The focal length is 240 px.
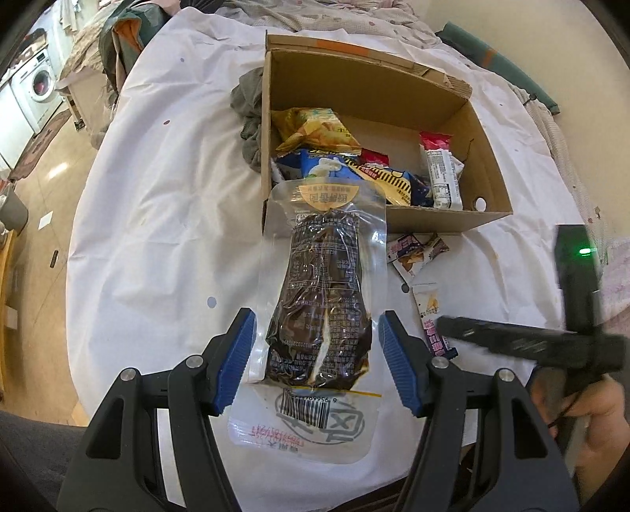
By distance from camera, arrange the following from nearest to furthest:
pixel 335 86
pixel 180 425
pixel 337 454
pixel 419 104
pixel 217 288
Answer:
pixel 180 425
pixel 337 454
pixel 217 288
pixel 335 86
pixel 419 104

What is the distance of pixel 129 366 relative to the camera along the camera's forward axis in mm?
157

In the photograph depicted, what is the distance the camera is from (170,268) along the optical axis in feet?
0.664

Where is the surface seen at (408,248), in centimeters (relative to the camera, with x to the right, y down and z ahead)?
(10.3, -0.5, 25.8)

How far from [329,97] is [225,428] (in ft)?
1.225

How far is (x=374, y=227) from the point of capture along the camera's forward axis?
0.130 metres

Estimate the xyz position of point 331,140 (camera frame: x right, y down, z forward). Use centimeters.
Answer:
(1.5, -11.4, 22.9)

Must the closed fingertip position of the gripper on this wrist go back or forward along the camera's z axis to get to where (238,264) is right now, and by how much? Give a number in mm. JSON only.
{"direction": "forward", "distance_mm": 89}

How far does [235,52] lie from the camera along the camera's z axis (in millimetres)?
382

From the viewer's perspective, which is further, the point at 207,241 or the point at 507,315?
the point at 507,315

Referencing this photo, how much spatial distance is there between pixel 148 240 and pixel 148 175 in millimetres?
99

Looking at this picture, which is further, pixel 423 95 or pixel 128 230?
pixel 423 95

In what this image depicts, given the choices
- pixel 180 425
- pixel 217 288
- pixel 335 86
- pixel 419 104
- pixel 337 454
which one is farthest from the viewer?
pixel 419 104

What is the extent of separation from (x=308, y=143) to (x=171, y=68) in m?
0.327

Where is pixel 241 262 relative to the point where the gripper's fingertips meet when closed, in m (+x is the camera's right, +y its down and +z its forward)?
(-0.070, -0.025, 0.092)

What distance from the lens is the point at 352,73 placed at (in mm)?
223

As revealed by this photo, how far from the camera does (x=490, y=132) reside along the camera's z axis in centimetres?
39.6

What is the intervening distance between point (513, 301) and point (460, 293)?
0.365ft

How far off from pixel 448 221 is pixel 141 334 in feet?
1.064

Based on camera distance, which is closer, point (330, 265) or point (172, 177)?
point (330, 265)

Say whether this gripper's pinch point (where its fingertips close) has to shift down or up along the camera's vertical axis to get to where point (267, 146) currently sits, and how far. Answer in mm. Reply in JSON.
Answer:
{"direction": "up", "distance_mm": 111}

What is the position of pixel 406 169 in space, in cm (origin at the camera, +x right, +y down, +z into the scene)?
(12.4, -11.3, 30.4)

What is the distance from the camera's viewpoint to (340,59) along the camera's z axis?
0.201 meters

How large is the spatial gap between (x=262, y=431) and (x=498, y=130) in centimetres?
78.4

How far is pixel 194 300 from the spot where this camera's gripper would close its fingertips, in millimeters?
130

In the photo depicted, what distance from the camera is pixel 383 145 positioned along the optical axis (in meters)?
0.305

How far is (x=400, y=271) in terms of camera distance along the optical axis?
25.2 centimetres
